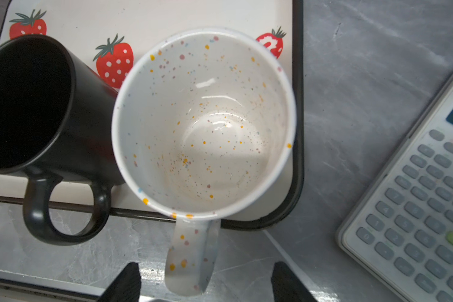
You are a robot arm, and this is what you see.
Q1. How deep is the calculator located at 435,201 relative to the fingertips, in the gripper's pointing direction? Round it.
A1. roughly 0.05 metres

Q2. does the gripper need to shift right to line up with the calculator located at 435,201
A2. yes

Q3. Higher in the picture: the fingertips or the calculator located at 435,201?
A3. the calculator located at 435,201

